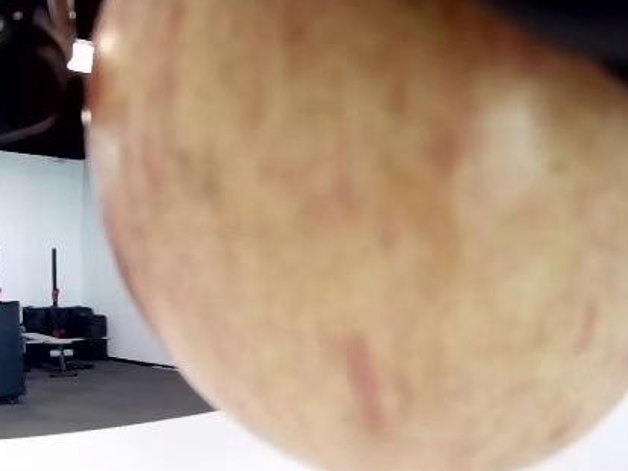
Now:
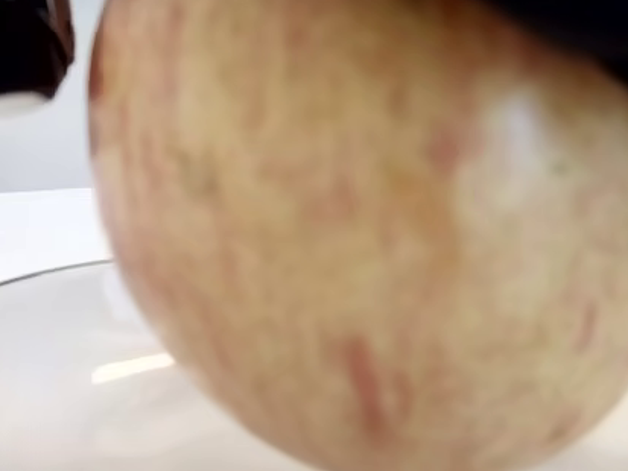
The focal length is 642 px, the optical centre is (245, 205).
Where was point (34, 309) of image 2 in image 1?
out of view
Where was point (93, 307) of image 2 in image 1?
out of view
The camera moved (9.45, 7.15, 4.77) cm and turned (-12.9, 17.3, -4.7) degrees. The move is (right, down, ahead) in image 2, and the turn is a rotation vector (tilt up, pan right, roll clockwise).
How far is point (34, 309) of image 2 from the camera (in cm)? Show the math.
Same point in image 1: out of view, so can't triangulate
Depth by eye ≈ 11.4 cm
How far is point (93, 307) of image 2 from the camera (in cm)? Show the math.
Same point in image 1: out of view, so can't triangulate
Depth by eye ≈ 12.8 cm
